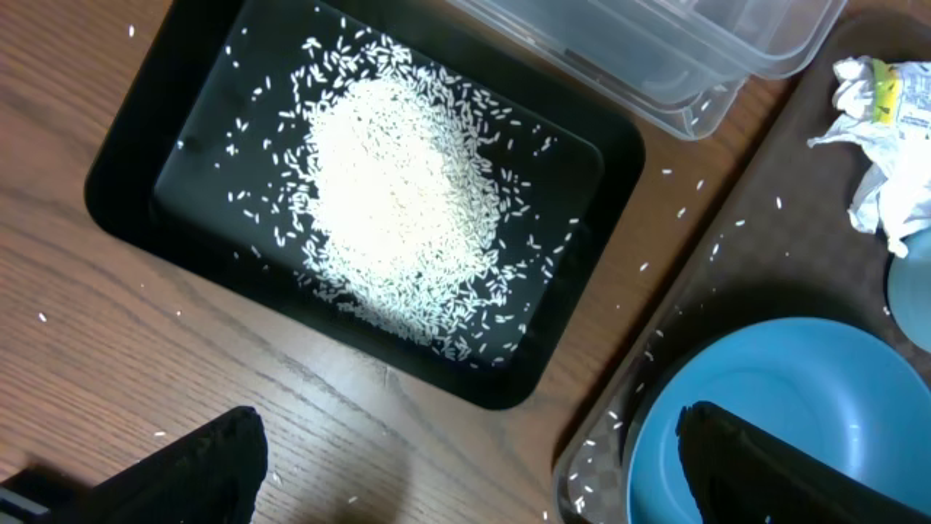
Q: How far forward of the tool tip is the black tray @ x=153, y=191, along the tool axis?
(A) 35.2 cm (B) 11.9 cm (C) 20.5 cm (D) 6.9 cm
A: (C)
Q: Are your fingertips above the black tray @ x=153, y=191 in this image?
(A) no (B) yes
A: (A)
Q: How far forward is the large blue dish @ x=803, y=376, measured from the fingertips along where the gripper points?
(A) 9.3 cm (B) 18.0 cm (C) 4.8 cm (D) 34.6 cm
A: (B)
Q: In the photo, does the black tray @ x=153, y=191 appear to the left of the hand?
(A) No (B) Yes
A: (B)
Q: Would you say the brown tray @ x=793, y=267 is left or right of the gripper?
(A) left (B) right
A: (B)
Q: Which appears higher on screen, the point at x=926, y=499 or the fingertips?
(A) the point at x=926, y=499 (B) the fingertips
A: (B)
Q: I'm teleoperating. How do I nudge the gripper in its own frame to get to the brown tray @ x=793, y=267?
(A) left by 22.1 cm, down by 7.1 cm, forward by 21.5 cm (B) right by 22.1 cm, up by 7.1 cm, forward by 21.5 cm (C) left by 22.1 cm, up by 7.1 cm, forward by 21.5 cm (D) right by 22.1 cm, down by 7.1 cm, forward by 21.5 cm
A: (D)
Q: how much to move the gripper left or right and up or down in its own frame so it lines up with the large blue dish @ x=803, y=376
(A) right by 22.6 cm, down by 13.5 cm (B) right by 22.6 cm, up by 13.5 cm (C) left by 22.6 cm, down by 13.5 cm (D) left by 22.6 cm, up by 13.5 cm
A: (A)
